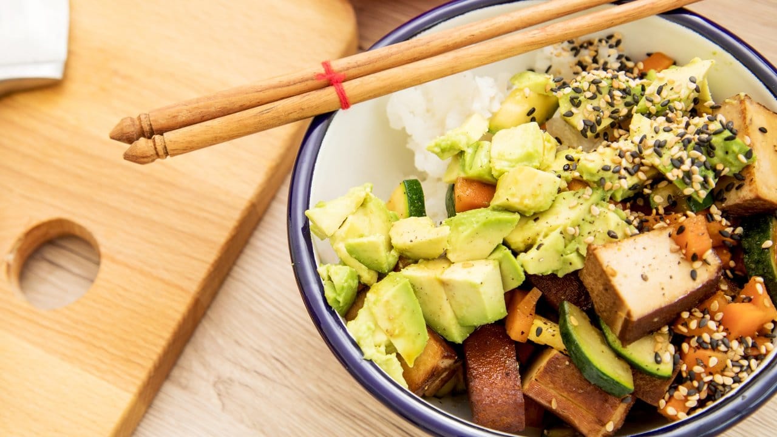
[request] Along the viewing direction, how far away is the carrot chunk near 521,313?
[reply] 28.2cm.
[request] distance from camera to the diced avocado near 552,218?
[reply] 27.9cm.
[request] Looking at this photo, what's the depth of the zucchini slice near 593,352?
[reply] 26.9cm.
[request] Let me know the depth of the point at 675,298.
[reply] 26.5cm.
[request] Depth to the avocado chunk near 366,240, please.
[reply] 27.5cm.
[request] Out of the fried tofu cube near 645,283 and the point at 172,226, which one is the farther away?
[reply] The point at 172,226.
[request] How far away from the viewer does the point at 88,248 sit?
[reply] 36.9cm.
